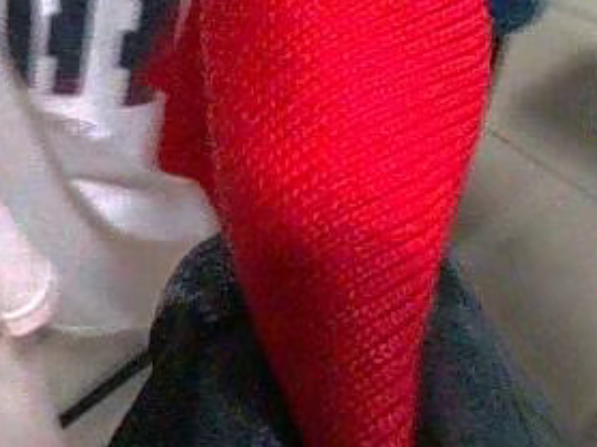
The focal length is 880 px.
- the depth at pixel 228,304? Answer in centimetres. No need to be exact.
- I'd say 7 cm.
- Could you estimate how far pixel 50,26 is from the camera? Answer in centimetres. No need to be exact.
- About 54 cm.
- the depth at pixel 220,366? Answer in centimetres. No need to be exact.
- Maybe 6 cm.
- How far back from the lens is pixel 441,368? Answer in centimetres. No need to be exact.
- Close to 6 cm.
- How far away from the viewer does pixel 61,194 sit? Answer in centimetres. No need to be exact.
- Depth: 65 cm.
- Find the distance between pixel 351,286 and the camera. Answer in centimetres. No need to be exact.
- Its depth is about 6 cm.
